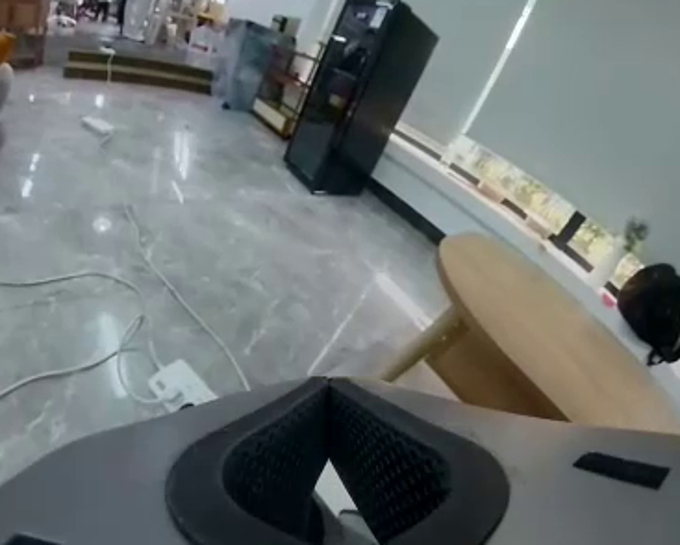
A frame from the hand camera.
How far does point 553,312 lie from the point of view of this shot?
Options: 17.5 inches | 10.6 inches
17.5 inches
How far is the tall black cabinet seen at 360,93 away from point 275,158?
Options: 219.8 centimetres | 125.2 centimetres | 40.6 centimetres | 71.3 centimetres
71.3 centimetres
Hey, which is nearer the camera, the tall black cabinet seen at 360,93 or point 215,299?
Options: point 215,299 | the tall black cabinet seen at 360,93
point 215,299
